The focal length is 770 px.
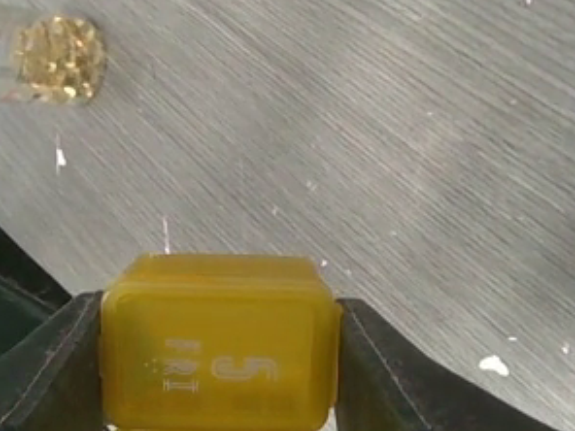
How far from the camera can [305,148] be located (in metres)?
0.334

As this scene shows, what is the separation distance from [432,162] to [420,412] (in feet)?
0.712

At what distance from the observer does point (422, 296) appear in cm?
30.2

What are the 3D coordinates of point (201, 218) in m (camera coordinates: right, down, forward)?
(-0.043, 0.001, 0.375)

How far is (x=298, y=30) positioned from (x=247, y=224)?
9.1 cm

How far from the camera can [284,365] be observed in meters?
0.130

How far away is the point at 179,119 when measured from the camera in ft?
1.256

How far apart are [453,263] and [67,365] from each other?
0.208 m

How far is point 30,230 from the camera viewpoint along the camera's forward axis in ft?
1.537

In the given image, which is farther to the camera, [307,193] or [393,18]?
[307,193]

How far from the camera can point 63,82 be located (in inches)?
15.98

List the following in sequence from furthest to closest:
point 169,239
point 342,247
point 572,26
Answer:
point 169,239
point 342,247
point 572,26

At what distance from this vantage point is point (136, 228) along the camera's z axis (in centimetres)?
40.5

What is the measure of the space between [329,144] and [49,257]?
0.708 ft

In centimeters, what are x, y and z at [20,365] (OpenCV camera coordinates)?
(-3.7, 2.1, 10.3)

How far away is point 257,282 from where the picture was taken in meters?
0.131

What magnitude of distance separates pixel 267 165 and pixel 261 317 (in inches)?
8.79

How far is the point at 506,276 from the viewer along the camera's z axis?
281mm

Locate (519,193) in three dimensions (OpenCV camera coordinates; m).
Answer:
(0.082, -0.008, 0.277)

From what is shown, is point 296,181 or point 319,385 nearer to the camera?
point 319,385

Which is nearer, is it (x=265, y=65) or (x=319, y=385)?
(x=319, y=385)

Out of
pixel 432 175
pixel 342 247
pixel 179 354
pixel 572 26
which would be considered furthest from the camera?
pixel 342 247

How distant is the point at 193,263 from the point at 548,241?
0.167 metres
